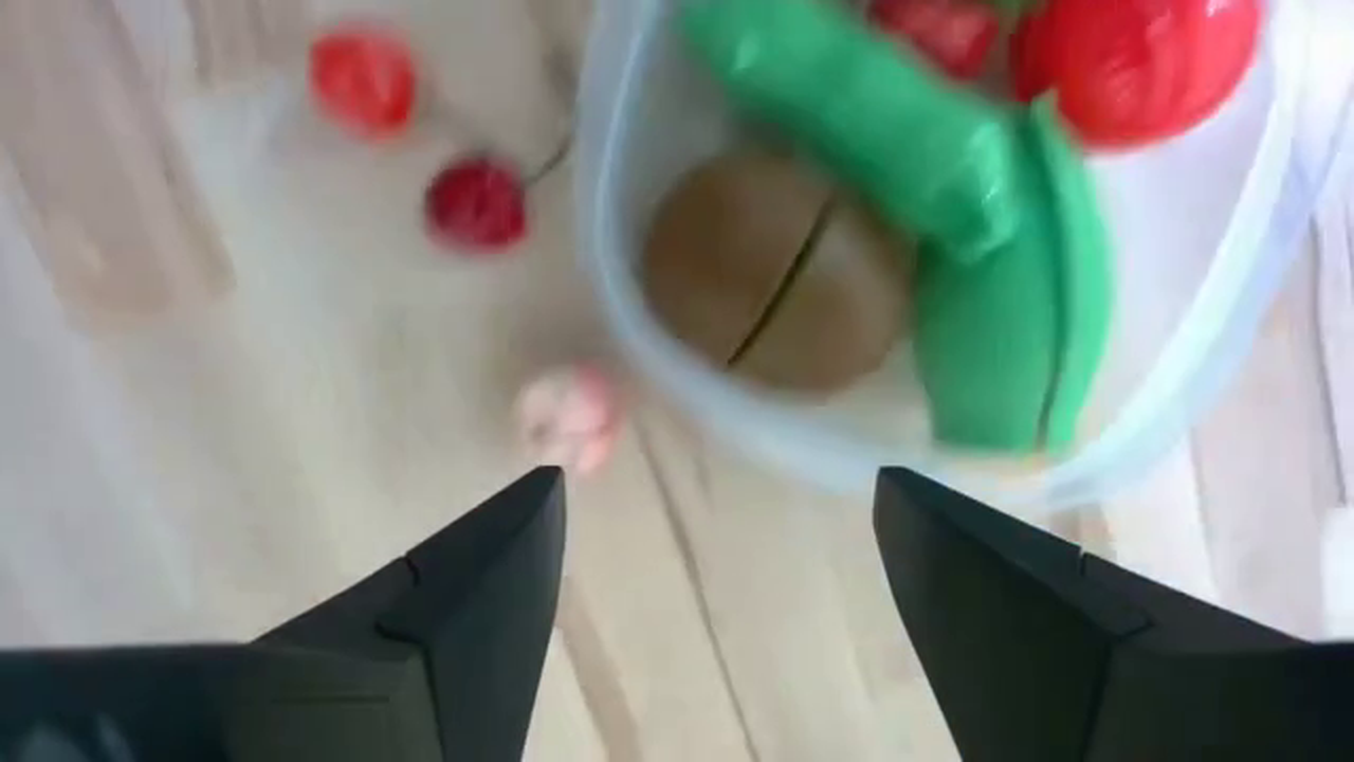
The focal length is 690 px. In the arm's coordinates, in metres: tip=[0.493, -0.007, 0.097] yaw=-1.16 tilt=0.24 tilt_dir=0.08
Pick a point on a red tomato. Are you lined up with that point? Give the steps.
Red tomato: pixel (1139, 62)
Going straight down, the gripper lands at: (685, 404)
Gap right in the image ≈ 0.097 m
Gap up in the image ≈ 0.084 m
Image right, in the arm's axes = (cos(yaw), sin(yaw)) = (cos(-1.16), sin(-1.16)) = (0.399, -0.917)
Image up, in the arm's axes = (-sin(yaw), cos(yaw)) = (0.917, 0.399)
Move = gap right × image right + gap up × image up = 0.097 × (0.399, -0.917) + 0.084 × (0.917, 0.399) = (0.116, -0.055) m
New position = tip + move = (0.493, -0.007) + (0.116, -0.055) = (0.609, -0.062) m
Length of the move = √(0.116² + (-0.055)²) = 0.128 m
Lined up (within 0.02 m)? 0.128 ≥ 0.02, so no
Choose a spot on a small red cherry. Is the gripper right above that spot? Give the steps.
Small red cherry: pixel (477, 193)
Going straight down, the gripper lands at: (685, 404)
Gap right in the image ≈ -0.055 m
Gap up in the image ≈ 0.057 m
Image right, in the arm's axes = (cos(yaw), sin(yaw)) = (cos(-1.16), sin(-1.16)) = (0.399, -0.917)
Image up, in the arm's axes = (-sin(yaw), cos(yaw)) = (0.917, 0.399)
Move = gap right × image right + gap up × image up = -0.055 × (0.399, -0.917) + 0.057 × (0.917, 0.399) = (0.030, 0.073) m
New position = tip + move = (0.493, -0.007) + (0.030, 0.073) = (0.523, 0.066) m
Length of the move = √(0.030² + 0.073²) = 0.079 m
Lined up (within 0.02 m)? 0.079 ≥ 0.02, so no
